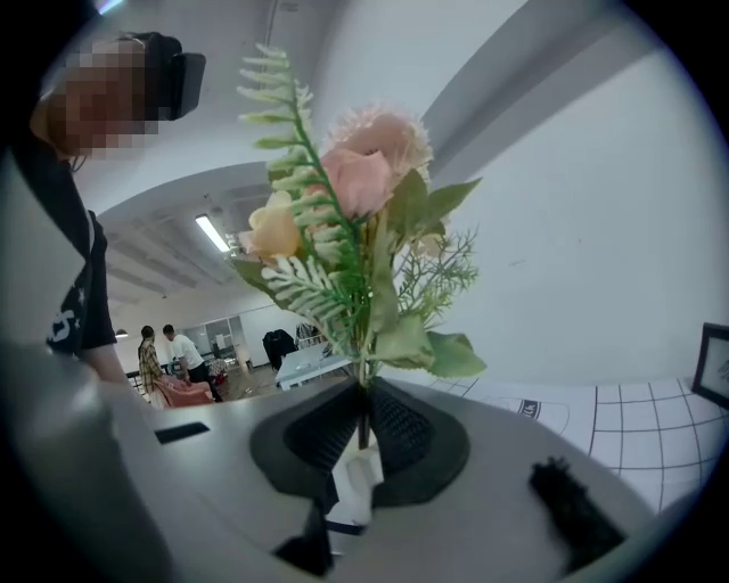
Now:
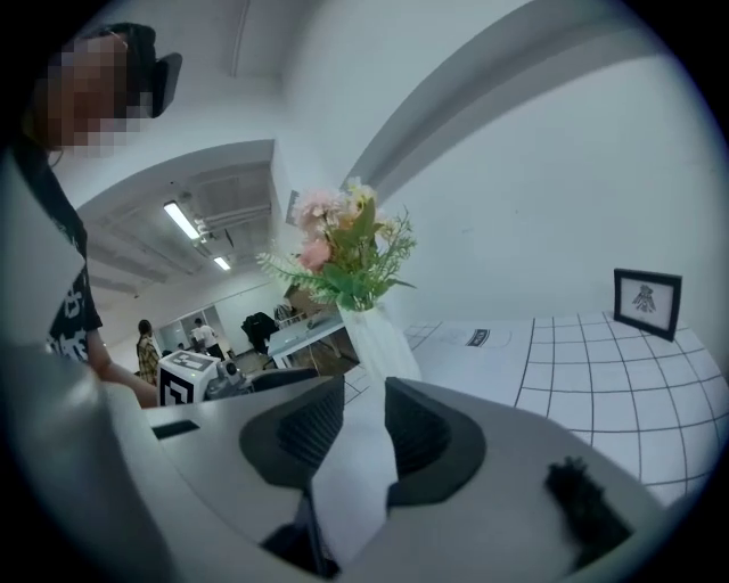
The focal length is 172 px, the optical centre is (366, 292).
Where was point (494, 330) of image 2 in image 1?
[547, 404]
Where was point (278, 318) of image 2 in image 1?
[299, 336]
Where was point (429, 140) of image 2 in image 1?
[468, 152]
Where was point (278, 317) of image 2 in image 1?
[299, 335]
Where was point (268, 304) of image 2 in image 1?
[291, 321]
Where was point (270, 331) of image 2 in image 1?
[287, 350]
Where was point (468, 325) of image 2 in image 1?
[513, 389]
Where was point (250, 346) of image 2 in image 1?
[267, 360]
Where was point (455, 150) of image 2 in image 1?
[500, 162]
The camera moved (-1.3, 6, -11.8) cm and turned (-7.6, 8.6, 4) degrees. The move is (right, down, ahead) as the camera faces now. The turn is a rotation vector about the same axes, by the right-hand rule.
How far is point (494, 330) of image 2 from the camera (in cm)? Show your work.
Match in image 1: (547, 404)
Lens distortion: too large to triangulate
Depth ≈ 40.1 cm
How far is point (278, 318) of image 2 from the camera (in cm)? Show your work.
Match in image 1: (299, 336)
Lens distortion: small
Corrected for the turn = (299, 336) rotated by (7.6, -8.6, -4) degrees = (272, 320)
Parallax in x = 272 - 278 = -6 px, too small to triangulate
Depth ≈ 407.3 cm
